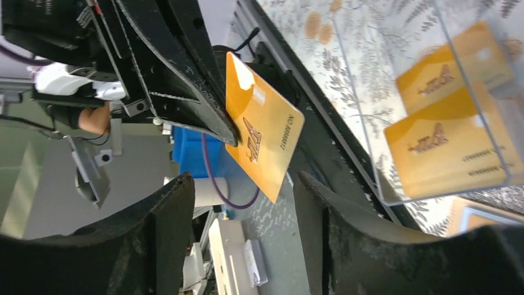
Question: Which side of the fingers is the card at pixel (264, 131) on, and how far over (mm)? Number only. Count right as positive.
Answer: +10

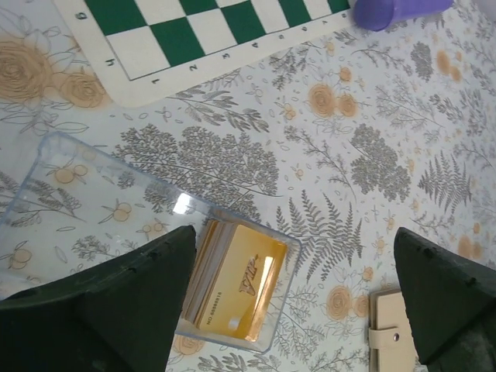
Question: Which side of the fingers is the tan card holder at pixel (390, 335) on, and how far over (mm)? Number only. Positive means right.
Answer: +119

